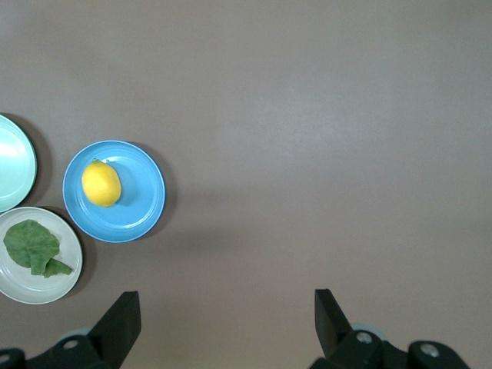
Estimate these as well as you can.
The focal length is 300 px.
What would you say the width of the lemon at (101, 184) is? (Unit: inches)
~3.1 in.
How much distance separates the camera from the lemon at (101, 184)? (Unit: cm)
~52.4 cm.
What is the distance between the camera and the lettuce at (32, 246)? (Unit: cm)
~58.0 cm.
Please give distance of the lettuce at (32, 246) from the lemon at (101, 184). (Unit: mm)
~212 mm.
